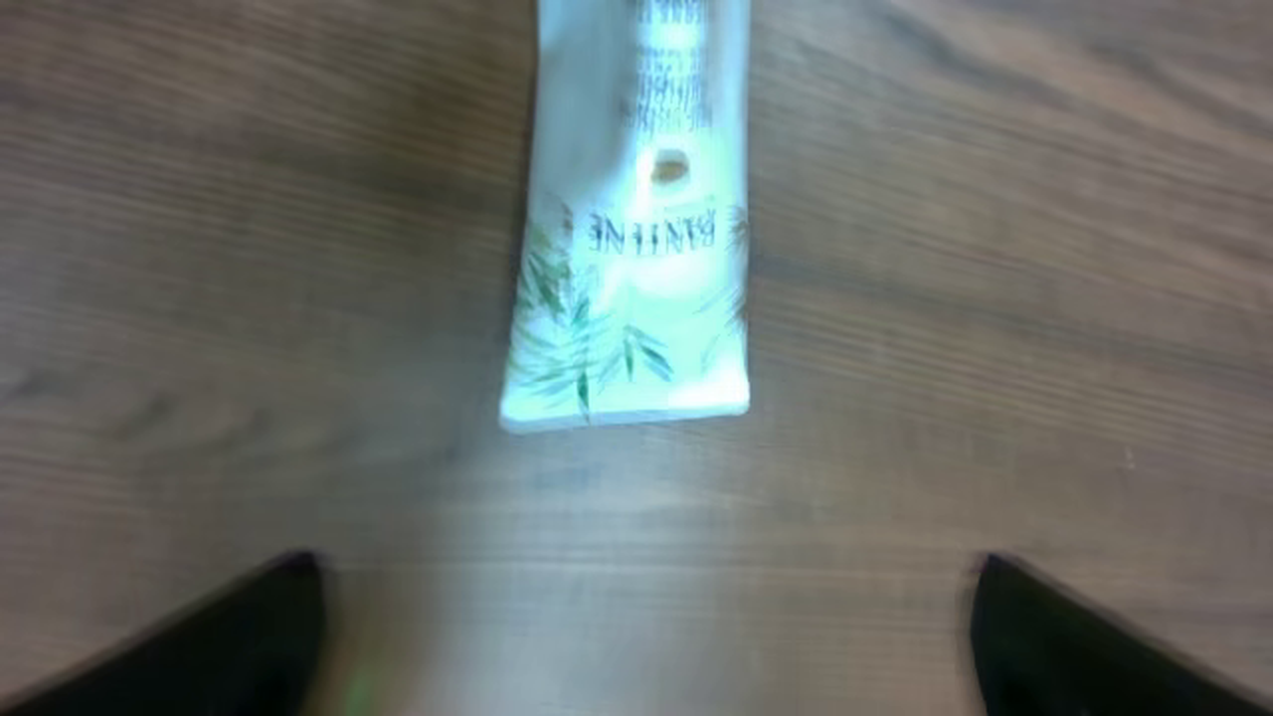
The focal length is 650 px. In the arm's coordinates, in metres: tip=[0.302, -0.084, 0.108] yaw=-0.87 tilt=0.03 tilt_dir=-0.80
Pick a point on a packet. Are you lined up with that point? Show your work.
Packet: pixel (629, 319)
Going straight down, the gripper lands at: (627, 350)
Error right in the image ~ 0.001 m
Error up in the image ~ 0.009 m
Image right, in the arm's axes = (cos(yaw), sin(yaw)) = (cos(-0.87), sin(-0.87)) = (0.645, -0.764)
Image up, in the arm's axes = (-sin(yaw), cos(yaw)) = (0.764, 0.645)
Move = error right * image right + error up * image up = 0.001 * (0.645, -0.764) + 0.009 * (0.764, 0.645) = (0.008, 0.005) m
Target = tip + move = (0.302, -0.084) + (0.008, 0.005) = (0.310, -0.079) m
Length of the move = sqrt(0.008**2 + 0.005**2) = 0.009 m
Lined up (within 0.02 m)? 0.009 < 0.02, so yes
